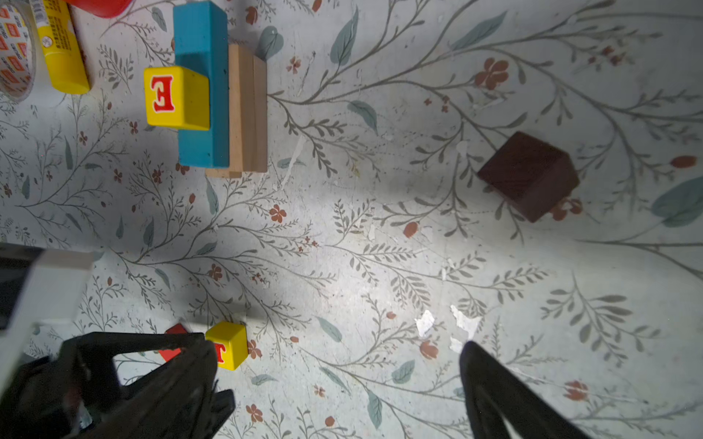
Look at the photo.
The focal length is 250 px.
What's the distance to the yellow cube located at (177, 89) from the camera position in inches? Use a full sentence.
In camera coordinates, the yellow cube located at (177, 89) has a depth of 5.2 inches.
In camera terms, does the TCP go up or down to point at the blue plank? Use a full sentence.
To point right at the blue plank, the image-frame shift for the gripper is up.
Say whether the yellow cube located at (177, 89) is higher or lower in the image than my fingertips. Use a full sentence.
The yellow cube located at (177, 89) is higher in the image.
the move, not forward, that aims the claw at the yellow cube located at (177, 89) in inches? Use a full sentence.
To point right at the yellow cube located at (177, 89), I need to shift 3.3 inches left and 3.3 inches up.
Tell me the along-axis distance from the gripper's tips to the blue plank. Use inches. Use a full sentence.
The along-axis distance from the fingertips to the blue plank works out to 4.6 inches.
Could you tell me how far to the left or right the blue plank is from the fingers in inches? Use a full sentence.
The side-to-side move that centers the gripper on the blue plank is 3.1 inches left.
